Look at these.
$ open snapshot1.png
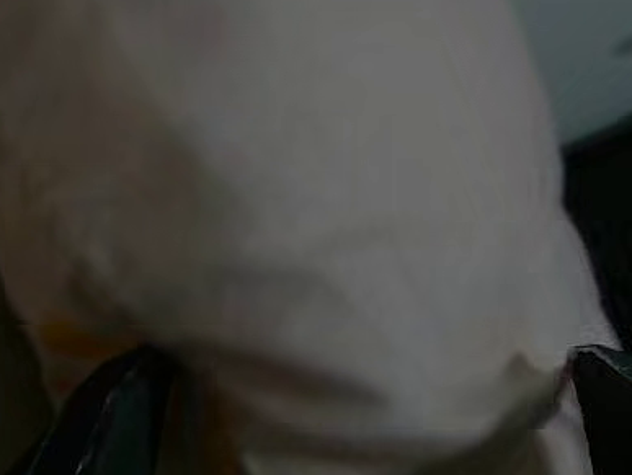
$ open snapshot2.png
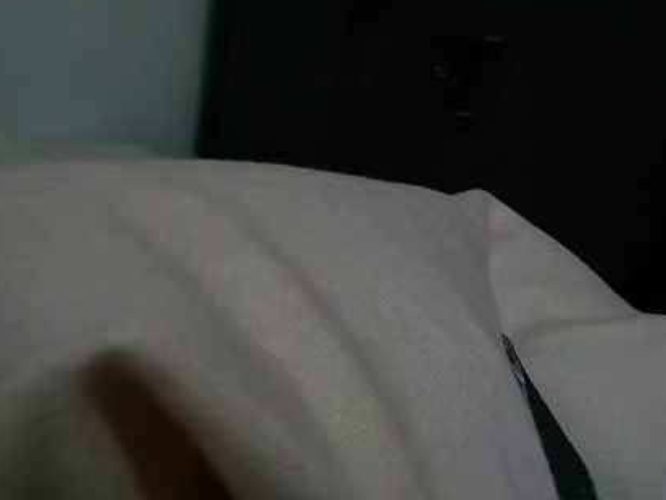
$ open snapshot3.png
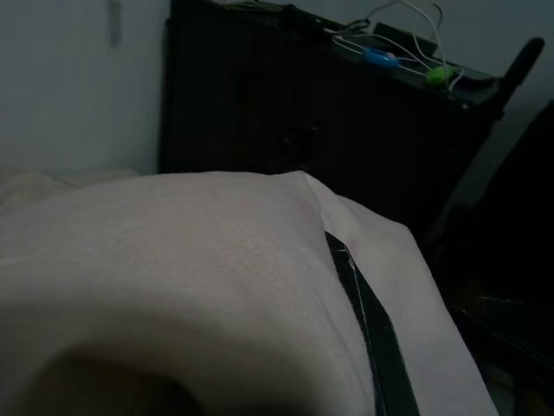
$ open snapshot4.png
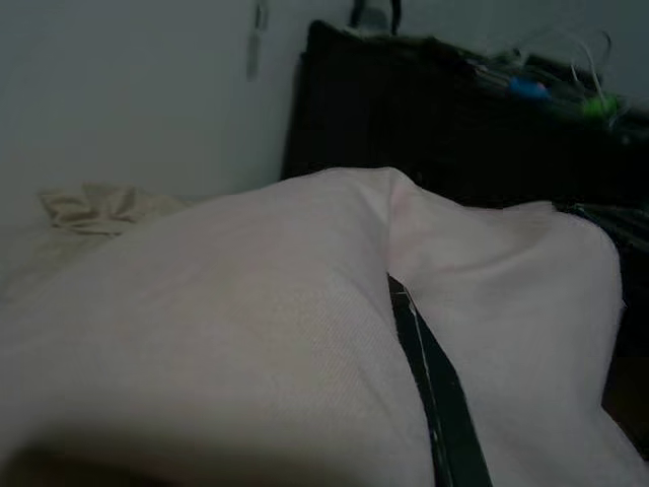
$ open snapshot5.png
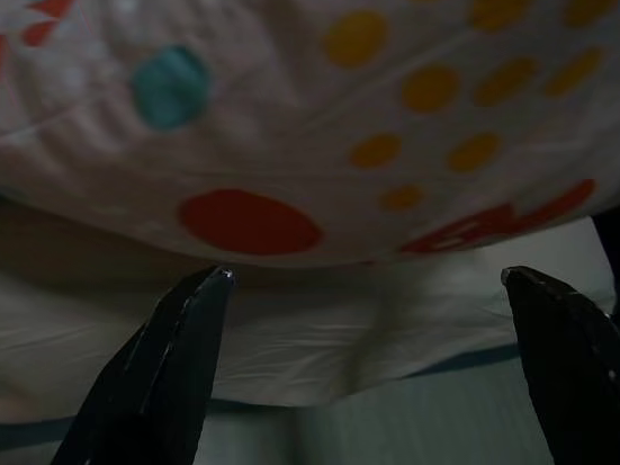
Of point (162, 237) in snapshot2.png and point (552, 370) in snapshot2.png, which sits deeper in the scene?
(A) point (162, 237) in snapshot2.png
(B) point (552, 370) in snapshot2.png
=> B
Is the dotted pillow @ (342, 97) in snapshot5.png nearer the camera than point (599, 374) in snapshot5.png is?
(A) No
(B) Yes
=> A
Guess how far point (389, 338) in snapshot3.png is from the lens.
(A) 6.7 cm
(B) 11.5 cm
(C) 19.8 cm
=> A
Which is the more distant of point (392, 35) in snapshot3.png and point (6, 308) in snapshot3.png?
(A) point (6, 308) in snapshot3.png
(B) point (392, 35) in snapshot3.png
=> B
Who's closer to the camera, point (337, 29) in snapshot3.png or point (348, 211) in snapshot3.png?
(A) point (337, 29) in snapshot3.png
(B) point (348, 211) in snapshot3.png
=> B
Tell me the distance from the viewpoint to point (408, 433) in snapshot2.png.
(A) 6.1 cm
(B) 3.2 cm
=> A
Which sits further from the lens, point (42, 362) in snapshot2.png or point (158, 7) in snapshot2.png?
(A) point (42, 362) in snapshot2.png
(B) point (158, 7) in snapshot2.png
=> B
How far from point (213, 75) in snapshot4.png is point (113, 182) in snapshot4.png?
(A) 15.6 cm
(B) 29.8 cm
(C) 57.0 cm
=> B
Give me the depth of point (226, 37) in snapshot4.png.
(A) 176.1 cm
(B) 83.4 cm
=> B
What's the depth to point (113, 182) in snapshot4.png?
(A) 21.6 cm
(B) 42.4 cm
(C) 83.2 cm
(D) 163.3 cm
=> C
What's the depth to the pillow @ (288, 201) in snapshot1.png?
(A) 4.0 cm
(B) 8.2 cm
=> B
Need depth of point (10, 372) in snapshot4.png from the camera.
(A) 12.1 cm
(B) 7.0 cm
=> B
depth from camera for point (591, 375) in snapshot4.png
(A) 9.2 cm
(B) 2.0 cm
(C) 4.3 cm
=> A
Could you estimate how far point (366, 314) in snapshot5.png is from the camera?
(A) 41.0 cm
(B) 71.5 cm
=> A
